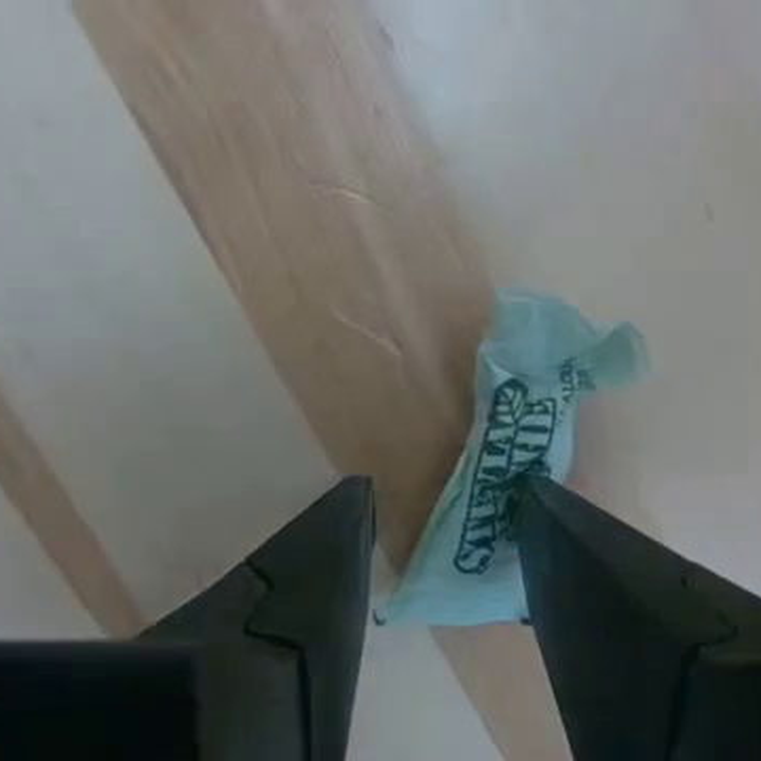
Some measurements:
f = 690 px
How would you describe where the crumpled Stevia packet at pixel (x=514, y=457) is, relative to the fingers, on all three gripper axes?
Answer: Measured from the fingertips in the gripper frame, the crumpled Stevia packet at pixel (x=514, y=457) lies 0.01 metres to the right, 0.01 metres up and 0.00 metres back.
